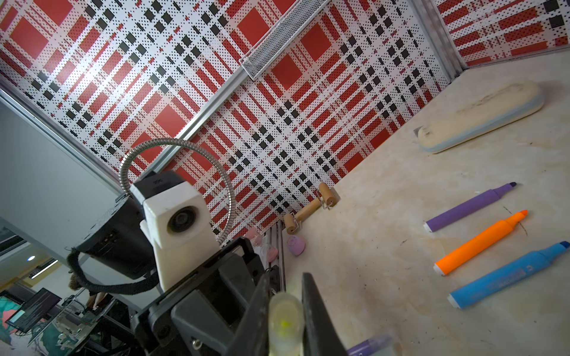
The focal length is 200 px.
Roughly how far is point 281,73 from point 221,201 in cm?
44.3

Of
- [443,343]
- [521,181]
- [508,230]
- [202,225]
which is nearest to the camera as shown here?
[202,225]

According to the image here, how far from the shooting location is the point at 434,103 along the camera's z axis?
0.561m

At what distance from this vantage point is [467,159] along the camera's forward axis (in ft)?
1.164

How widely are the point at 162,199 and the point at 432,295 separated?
12.55 inches

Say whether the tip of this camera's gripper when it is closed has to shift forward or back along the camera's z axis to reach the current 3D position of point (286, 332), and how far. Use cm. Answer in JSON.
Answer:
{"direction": "back", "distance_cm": 3.2}

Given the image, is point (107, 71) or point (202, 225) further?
point (107, 71)

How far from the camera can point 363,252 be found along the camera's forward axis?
0.373m

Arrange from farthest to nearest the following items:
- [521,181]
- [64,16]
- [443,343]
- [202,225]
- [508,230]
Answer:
[64,16], [521,181], [508,230], [443,343], [202,225]

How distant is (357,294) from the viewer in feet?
1.066

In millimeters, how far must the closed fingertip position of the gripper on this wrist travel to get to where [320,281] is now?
343

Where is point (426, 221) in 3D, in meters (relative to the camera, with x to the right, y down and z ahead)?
(0.230, 0.071, 0.329)

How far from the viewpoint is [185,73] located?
58.4 centimetres

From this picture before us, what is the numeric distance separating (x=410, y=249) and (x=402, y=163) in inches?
8.78

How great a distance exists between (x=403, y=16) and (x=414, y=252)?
0.631 metres

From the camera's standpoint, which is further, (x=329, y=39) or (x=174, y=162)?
(x=174, y=162)

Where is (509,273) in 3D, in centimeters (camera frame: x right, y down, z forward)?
(23.4, 9.6, 20.9)

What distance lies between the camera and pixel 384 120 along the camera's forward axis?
26.33 inches

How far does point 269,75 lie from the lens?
23.74 inches

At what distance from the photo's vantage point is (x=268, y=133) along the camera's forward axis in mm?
652

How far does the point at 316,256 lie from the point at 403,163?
0.291m

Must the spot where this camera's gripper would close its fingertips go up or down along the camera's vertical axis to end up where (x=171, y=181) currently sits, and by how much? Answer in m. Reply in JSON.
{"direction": "up", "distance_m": 0.046}

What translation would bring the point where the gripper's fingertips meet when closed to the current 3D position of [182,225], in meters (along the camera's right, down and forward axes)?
(-0.072, -0.019, 0.040)

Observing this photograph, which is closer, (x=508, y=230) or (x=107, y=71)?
(x=508, y=230)

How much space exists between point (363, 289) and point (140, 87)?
740mm

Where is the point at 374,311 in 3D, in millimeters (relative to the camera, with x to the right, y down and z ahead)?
(127, 185, 289)

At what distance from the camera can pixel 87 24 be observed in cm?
53.3
